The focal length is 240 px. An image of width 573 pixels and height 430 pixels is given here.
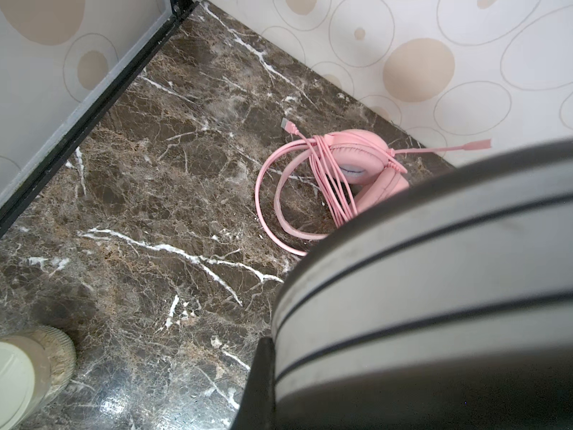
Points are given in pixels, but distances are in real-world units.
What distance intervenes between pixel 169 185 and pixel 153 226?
0.200 ft

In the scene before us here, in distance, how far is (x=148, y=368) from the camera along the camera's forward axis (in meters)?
0.303

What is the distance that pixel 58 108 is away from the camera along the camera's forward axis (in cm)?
35.2

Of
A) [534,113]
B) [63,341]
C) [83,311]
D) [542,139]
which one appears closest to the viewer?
[63,341]

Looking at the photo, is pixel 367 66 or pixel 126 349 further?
pixel 367 66

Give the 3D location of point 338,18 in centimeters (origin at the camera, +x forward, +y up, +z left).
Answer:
(38.6, 29.2, -8.3)

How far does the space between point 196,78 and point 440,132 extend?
46.0 cm

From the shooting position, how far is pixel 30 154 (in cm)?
34.5

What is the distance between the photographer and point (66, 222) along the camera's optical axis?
312mm

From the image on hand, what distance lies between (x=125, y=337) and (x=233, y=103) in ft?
1.194

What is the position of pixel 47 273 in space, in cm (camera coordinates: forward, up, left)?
(29.5, -6.9, 30.4)

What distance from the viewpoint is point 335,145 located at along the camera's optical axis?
1.168 feet

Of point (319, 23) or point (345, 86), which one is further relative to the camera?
point (345, 86)

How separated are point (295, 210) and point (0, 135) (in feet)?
1.333

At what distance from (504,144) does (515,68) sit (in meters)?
0.139

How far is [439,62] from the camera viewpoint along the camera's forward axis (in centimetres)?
37.9

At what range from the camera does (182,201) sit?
1.170 ft

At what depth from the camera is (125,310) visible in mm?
309

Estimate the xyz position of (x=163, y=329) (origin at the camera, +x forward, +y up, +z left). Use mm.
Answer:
(316, -143, 164)

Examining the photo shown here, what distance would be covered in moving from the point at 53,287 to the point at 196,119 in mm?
290

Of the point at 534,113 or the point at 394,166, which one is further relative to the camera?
the point at 534,113

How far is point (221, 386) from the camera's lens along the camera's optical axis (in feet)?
1.048

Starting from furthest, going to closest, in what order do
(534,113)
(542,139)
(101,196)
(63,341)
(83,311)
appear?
(542,139) → (534,113) → (101,196) → (83,311) → (63,341)
